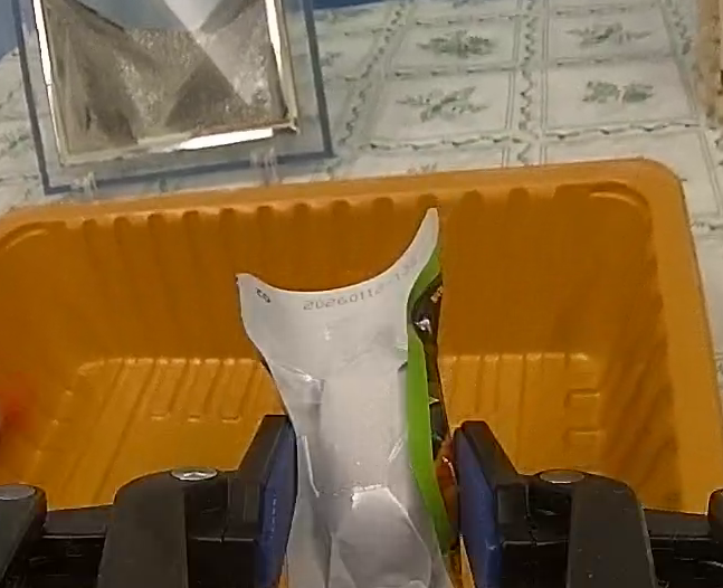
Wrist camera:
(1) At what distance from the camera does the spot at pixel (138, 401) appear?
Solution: Around 0.329 meters
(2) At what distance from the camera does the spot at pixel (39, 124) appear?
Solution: Around 0.452 meters
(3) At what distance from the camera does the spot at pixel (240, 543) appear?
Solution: Around 0.092 meters
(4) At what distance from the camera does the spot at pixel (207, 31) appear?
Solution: Around 0.418 meters
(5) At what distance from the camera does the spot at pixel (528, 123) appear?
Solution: Around 0.436 meters
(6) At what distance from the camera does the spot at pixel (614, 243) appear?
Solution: Around 0.268 meters
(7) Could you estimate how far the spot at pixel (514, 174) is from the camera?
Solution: Around 0.277 meters
